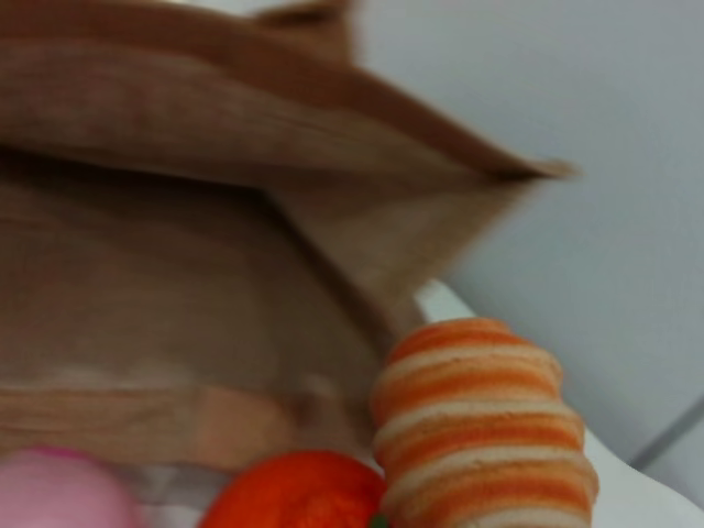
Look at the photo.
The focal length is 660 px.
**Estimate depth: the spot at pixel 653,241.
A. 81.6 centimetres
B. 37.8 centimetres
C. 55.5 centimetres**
B

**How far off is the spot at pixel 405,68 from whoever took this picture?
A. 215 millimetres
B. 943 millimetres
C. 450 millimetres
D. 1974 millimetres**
C

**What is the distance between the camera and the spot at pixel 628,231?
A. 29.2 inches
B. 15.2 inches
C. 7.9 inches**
B

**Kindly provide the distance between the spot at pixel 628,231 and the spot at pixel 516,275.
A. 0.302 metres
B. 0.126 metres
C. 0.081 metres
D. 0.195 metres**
C

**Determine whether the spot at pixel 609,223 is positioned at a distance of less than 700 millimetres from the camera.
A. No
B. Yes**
B

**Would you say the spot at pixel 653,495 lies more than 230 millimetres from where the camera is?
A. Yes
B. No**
A

